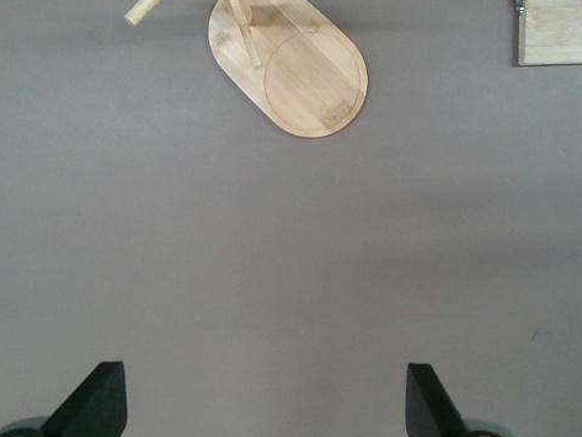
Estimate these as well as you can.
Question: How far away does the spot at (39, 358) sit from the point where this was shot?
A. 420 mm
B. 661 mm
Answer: B. 661 mm

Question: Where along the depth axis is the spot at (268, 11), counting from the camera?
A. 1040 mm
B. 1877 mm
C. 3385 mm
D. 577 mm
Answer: D. 577 mm

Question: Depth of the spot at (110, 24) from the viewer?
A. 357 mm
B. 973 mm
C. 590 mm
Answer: C. 590 mm

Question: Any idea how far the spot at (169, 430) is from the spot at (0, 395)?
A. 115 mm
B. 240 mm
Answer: B. 240 mm

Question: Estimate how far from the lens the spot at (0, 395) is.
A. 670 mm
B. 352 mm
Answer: A. 670 mm

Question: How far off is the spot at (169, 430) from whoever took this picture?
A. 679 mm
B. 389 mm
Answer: A. 679 mm

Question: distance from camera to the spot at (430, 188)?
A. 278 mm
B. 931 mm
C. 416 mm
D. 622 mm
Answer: D. 622 mm

